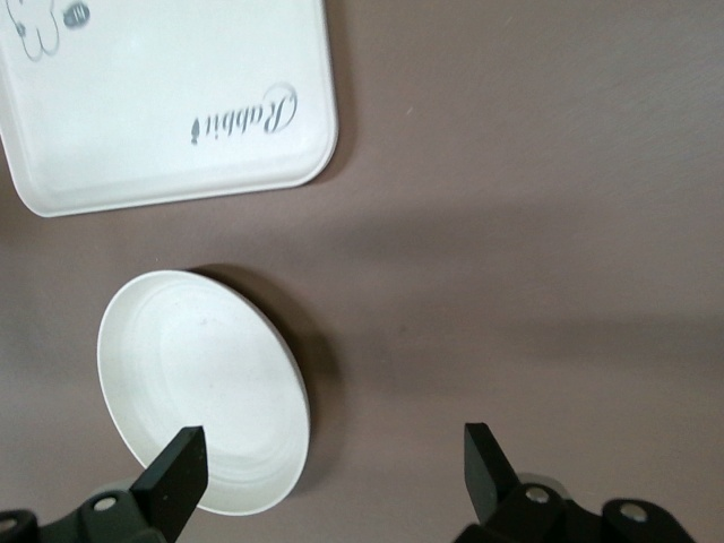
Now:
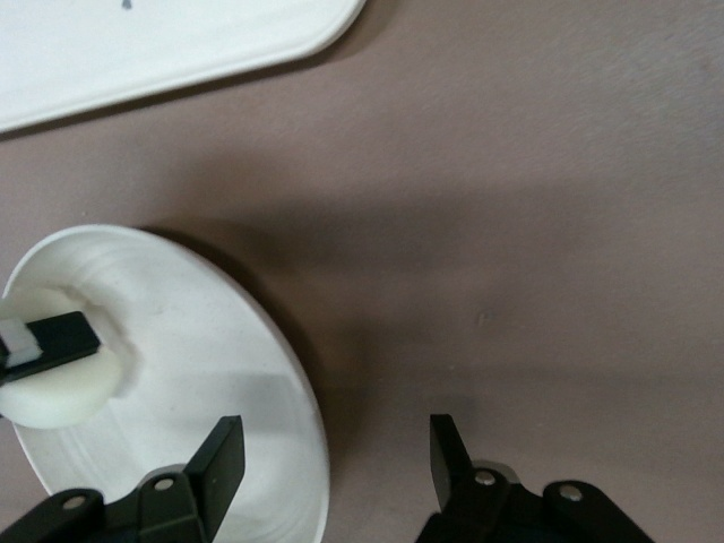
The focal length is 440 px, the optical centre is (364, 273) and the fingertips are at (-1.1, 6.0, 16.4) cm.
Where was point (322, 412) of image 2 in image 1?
[306, 386]
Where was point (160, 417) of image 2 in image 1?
[201, 392]
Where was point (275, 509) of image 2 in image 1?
[276, 449]
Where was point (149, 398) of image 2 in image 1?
[194, 379]
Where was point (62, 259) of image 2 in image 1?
[142, 291]
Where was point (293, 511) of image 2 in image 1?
[287, 451]
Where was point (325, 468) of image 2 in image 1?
[305, 419]
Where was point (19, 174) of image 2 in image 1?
[112, 236]
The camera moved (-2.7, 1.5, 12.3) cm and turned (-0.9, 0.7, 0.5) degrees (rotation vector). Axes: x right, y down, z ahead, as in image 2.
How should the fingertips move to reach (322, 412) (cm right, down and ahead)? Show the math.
In image 1: (306, 386)
Lens distortion: small
Without the rotation = (306, 386) rotated by (0.9, -0.7, -0.5) degrees = (302, 379)
Shift in y = 379 - 412 = -33 px
Pixels from centre = 379 - 273 = 106 px
Depth = (focal length · move down - pixels from centre · move ahead) / shift = (440 · 1.5 - 106 · 12.3) / (-33) = (660 - 1303.8) / (-33) = -643.8 / (-33) = 19.5 cm
Right of the camera = (x - centre x) · depth / focal length = (322 - 364) · 19.5 / 440 = -1.9 cm
Down from the camera = (y - centre y) · depth / focal length = (412 - 273) · 19.5 / 440 = 6.2 cm
Offset = (right, down, depth) - fingertips = (-1.9, 6.2, 19.5) - (-1.1, 6.0, 16.4) = (-0.8, 0.2, 3.1) cm
Would the fingertips close on that exact spot? no
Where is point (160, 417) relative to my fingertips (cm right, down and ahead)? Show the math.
In image 1: (201, 392)
Lens distortion: small
Without the rotation = (201, 392) rotated by (0.9, -0.7, -0.5) degrees = (197, 387)
Shift in x = 197 - 160 = 37 px
Pixels from centre = 197 - 364 = -167 px
Depth = (focal length · move right - pixels from centre · move ahead) / shift = (440 · (-2.7) - (-167) · 12.3) / 37 = (-1188 - (-2054.1)) / 37 = 866.1 / 37 = 23.4 cm
Right of the camera ≈ -11.0 cm
Down from the camera ≈ 7.8 cm
Offset = (right, down, depth) - fingertips = (-11.0, 7.8, 23.4) - (-1.1, 6.0, 16.4) = (-9.9, 1.8, 7.0) cm
Would the fingertips close on that exact spot? no
